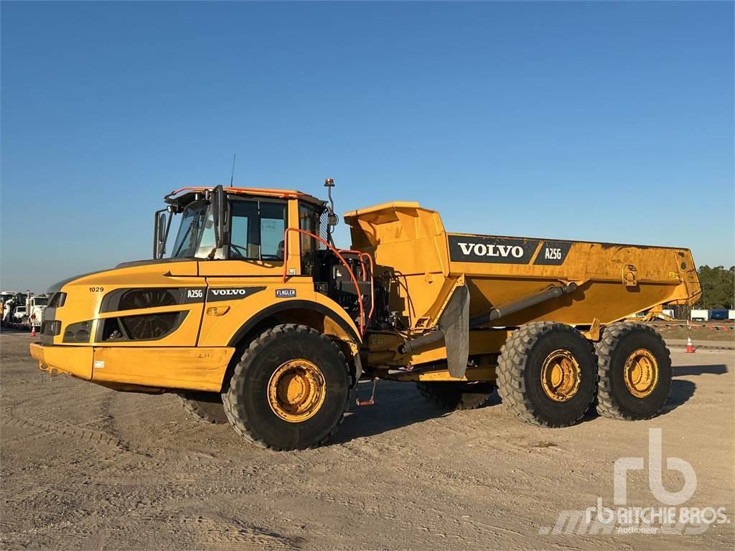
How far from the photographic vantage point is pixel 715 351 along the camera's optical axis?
2134 cm

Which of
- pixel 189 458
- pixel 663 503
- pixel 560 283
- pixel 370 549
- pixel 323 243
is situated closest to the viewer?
pixel 370 549

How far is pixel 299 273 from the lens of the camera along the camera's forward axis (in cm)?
706

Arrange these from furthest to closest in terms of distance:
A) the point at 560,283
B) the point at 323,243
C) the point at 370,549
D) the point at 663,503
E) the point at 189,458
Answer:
the point at 560,283
the point at 323,243
the point at 189,458
the point at 663,503
the point at 370,549

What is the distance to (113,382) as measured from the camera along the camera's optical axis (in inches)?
241

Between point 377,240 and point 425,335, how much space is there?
1.62m

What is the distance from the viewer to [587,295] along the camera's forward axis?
367 inches

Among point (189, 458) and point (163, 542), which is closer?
point (163, 542)

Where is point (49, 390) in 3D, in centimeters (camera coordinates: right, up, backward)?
(-553, -200, -1108)

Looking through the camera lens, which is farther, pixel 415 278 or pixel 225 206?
pixel 415 278

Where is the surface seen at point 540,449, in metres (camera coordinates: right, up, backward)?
(1.90, -1.91, -6.99)

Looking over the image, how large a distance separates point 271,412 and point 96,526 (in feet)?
7.76

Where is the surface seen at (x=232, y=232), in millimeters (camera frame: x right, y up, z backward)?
(-1454, 462, -6891)

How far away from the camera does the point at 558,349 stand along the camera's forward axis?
8234 mm

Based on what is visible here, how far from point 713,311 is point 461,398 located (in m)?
67.8

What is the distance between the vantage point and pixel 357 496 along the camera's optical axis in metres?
5.16

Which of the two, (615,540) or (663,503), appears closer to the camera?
(615,540)

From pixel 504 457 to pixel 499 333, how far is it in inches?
99.5

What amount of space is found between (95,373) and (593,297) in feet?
22.5

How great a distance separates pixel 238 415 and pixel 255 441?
34 centimetres

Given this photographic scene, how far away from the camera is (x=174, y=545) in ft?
13.2

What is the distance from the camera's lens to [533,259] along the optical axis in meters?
8.62

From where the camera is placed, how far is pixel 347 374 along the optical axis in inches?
273
